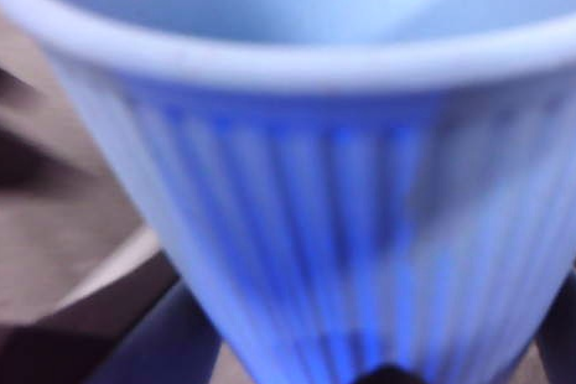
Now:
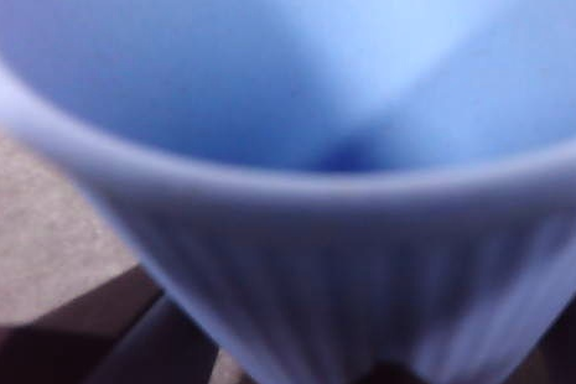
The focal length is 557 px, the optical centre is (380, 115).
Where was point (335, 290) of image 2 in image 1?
on the gripper
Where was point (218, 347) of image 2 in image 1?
on the gripper
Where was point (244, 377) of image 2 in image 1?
on the gripper
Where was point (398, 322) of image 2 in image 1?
on the gripper
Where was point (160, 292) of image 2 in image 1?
on the gripper
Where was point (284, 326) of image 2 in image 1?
on the gripper
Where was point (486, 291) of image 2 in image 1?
on the gripper
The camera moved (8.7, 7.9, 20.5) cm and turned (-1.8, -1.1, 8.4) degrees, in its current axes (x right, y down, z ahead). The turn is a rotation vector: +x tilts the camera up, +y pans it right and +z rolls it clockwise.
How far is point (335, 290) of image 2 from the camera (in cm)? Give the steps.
Match in image 1: it moves with the camera, so can't triangulate
Depth ≈ 5.6 cm
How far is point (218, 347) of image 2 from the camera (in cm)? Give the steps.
Match in image 1: it moves with the camera, so can't triangulate
Depth ≈ 5.6 cm
